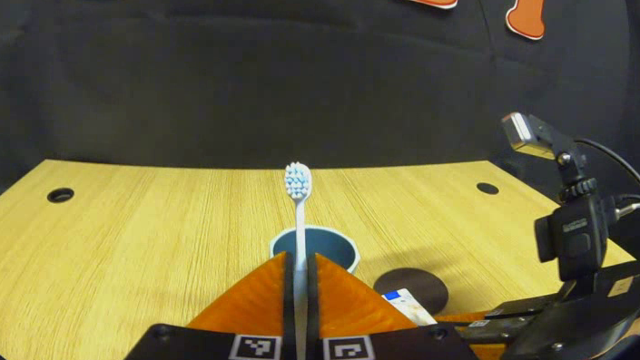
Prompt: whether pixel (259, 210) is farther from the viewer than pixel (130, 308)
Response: yes

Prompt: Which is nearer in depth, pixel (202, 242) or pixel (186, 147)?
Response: pixel (202, 242)

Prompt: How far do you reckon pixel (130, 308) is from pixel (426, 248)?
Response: 419 mm

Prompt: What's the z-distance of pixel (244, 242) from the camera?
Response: 405 mm

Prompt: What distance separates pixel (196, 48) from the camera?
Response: 408 mm

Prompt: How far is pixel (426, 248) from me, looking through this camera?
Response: 429 mm

